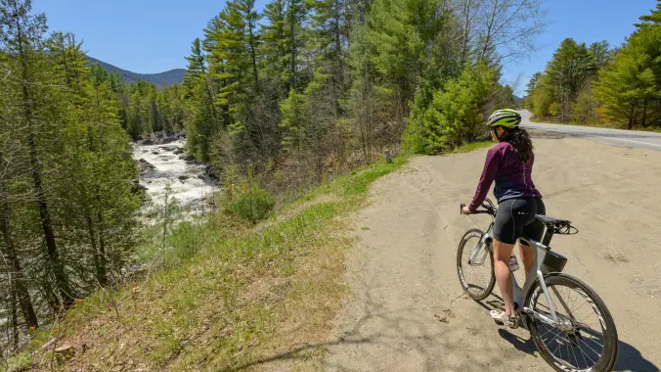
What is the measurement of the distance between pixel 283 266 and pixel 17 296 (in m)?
9.24

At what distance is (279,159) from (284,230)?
20007mm

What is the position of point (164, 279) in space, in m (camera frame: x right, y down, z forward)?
(-2.74, 1.55, 5.12)

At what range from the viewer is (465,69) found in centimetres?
1379

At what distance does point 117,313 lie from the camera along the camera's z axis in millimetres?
3908

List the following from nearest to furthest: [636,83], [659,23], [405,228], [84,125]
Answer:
[405,228]
[84,125]
[636,83]
[659,23]

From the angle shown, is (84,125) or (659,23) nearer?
(84,125)

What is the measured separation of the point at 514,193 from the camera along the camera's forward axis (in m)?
2.73

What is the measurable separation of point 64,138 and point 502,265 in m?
13.3

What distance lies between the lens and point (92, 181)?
38.5 ft

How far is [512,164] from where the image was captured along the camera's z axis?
274 cm

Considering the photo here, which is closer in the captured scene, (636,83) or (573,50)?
(636,83)

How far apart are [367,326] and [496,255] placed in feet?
4.94

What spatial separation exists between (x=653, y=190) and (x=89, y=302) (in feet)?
36.1

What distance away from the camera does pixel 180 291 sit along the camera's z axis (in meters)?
4.47

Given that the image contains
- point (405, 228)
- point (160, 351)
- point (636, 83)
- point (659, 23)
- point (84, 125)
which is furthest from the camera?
point (659, 23)

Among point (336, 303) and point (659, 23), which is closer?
point (336, 303)

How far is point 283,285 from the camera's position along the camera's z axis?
14.0 feet

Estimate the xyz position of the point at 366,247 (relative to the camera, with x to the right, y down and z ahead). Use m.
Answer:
(0.63, 1.07, 5.44)

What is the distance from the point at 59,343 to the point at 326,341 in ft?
12.4

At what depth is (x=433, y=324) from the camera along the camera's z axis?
10.8ft

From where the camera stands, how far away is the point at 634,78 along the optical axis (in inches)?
881

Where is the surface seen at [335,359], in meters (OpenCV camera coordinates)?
(0.05, 1.61, 2.86)
